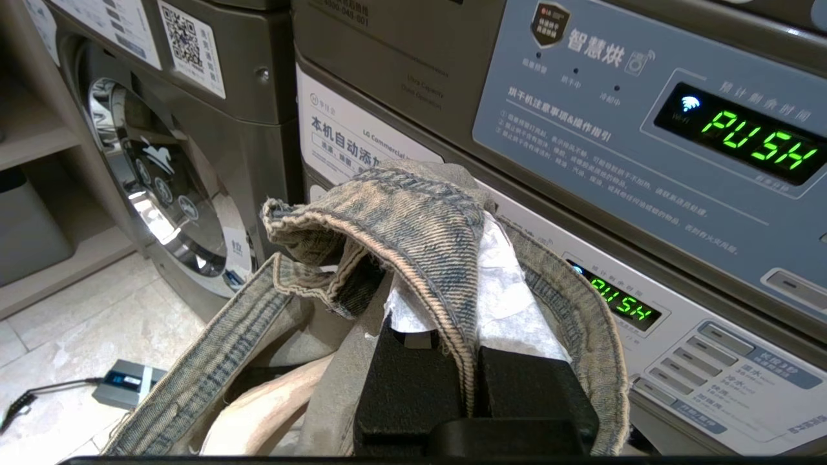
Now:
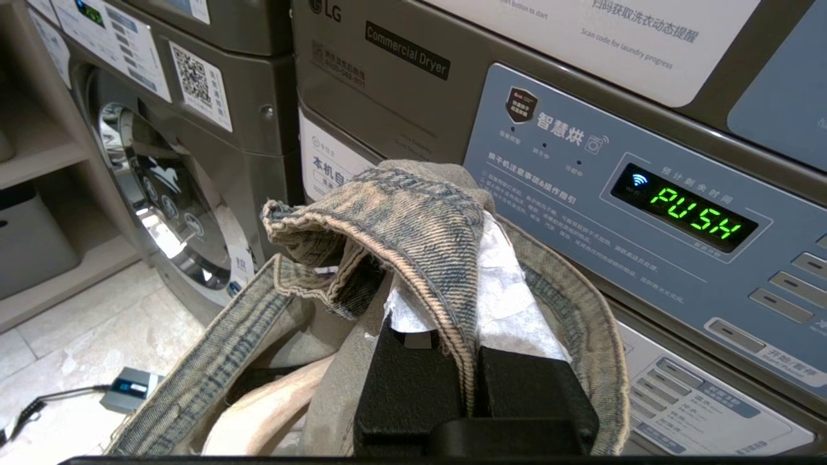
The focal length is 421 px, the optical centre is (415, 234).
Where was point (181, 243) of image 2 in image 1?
[175, 229]
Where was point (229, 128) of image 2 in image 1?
[221, 94]
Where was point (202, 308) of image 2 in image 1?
[199, 300]
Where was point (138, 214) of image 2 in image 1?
[131, 200]
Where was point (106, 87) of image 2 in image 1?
[97, 63]
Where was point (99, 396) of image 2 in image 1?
[92, 389]
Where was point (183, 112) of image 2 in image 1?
[175, 80]
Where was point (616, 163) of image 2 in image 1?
[662, 84]
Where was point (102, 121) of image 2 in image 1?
[92, 99]
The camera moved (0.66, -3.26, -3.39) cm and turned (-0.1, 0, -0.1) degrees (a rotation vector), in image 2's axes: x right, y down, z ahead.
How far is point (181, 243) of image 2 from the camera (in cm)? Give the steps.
In image 1: (175, 229)
Lens distortion: small
Corrected for the turn = (175, 229) rotated by (0.1, 0, 0.1) degrees = (175, 228)
Parallax in y = 228 - 243 = -15 px
Pixels from centre = 228 - 234 = -6 px
Depth = (focal length * move down - pixels from centre * move ahead) / parallax = (421 * (-3.26) - (-6) * (-3.39)) / (-15) = (-1372.46 - 20.34) / (-15) = -1392.8 / (-15) = 92.9 cm
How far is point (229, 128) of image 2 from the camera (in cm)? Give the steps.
In image 1: (221, 94)
Lens distortion: small
Corrected for the turn = (221, 94) rotated by (0.1, 0, 0.1) degrees = (221, 93)
Parallax in y = 93 - 128 = -35 px
Pixels from centre = 93 - 234 = -141 px
Depth = (focal length * move down - pixels from centre * move ahead) / parallax = (421 * (-3.26) - (-141) * (-3.39)) / (-35) = (-1372.46 - 477.99) / (-35) = -1850.45 / (-35) = 52.9 cm
